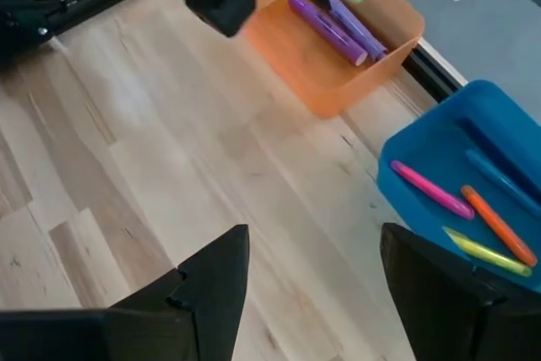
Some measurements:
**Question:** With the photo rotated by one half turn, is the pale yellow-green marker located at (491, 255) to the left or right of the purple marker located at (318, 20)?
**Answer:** Left

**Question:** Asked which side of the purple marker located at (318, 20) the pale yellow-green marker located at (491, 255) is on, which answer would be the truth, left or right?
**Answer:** Right

